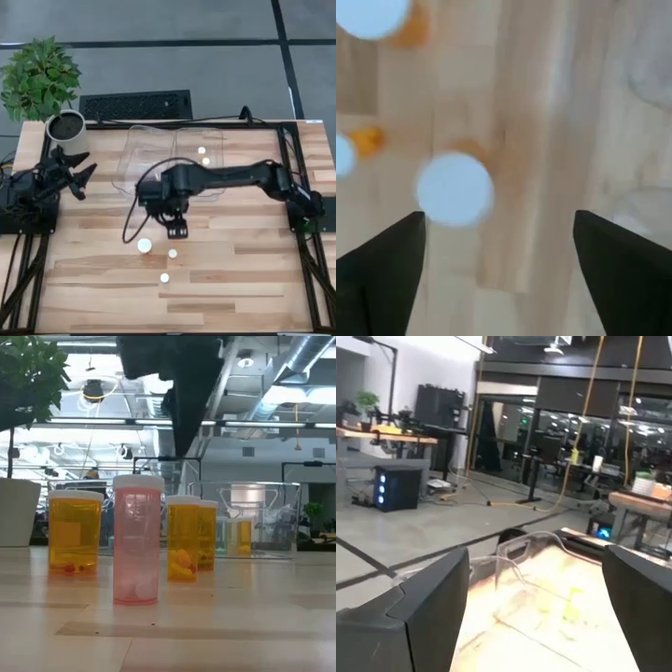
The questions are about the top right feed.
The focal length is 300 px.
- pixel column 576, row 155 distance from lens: 24.7 cm
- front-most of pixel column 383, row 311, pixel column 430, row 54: pixel column 383, row 311
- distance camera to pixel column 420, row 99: 22.5 cm
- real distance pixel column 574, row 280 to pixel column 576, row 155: 11.4 cm
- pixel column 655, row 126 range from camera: 24.4 cm
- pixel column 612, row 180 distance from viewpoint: 25.4 cm
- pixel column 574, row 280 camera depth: 27.7 cm
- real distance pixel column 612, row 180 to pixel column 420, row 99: 16.5 cm
